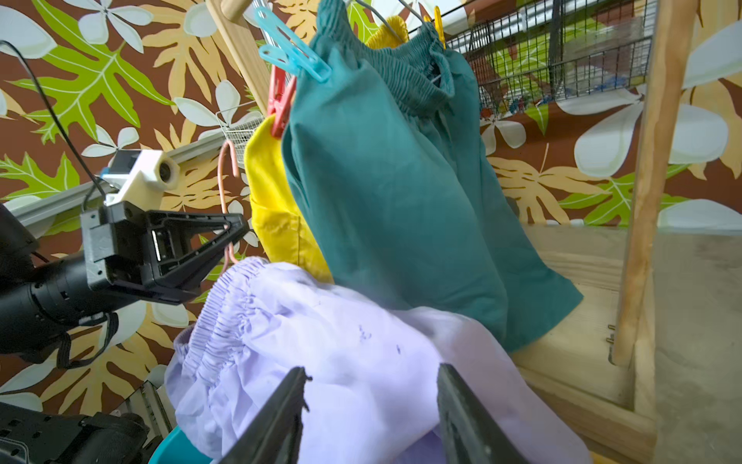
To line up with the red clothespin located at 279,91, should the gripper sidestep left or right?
left
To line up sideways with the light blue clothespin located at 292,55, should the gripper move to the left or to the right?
left
